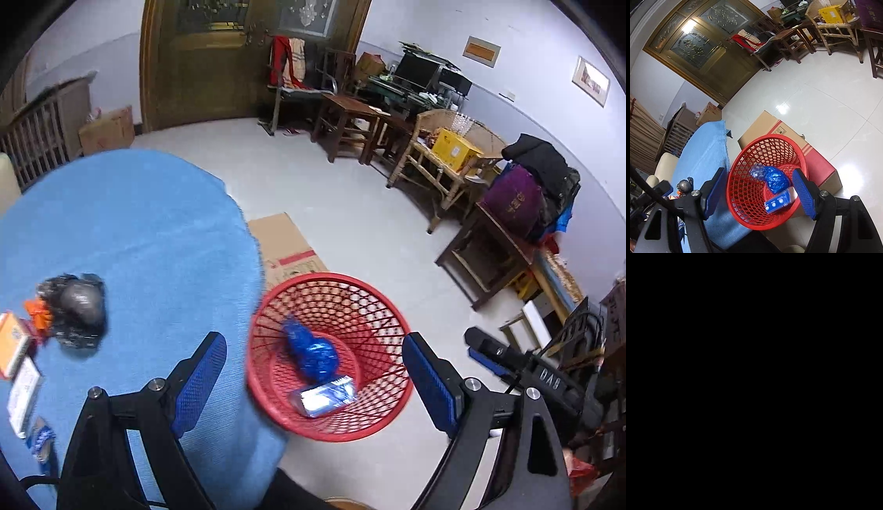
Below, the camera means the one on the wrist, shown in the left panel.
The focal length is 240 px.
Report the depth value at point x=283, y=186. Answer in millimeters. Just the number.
1487
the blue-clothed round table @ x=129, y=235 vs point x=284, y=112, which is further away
point x=284, y=112
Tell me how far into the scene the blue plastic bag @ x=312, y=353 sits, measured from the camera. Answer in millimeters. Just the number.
362
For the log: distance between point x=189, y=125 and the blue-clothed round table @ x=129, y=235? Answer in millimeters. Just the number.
2447
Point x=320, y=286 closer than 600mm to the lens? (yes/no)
Yes.
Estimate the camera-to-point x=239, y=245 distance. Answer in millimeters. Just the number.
329
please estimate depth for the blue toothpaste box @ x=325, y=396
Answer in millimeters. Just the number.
319
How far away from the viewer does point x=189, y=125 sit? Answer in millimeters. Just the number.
1957
